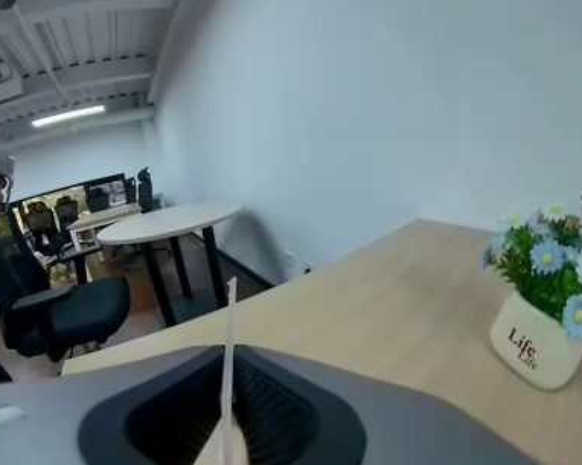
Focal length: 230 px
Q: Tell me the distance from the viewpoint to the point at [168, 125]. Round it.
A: 3.11 m
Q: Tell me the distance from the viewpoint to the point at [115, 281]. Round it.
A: 0.94 m
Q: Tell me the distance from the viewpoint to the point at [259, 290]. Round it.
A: 1.84 m
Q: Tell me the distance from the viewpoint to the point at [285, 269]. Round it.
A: 1.57 m
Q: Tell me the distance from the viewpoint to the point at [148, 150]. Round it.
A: 4.36 m
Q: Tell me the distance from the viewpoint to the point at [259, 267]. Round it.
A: 1.87 m
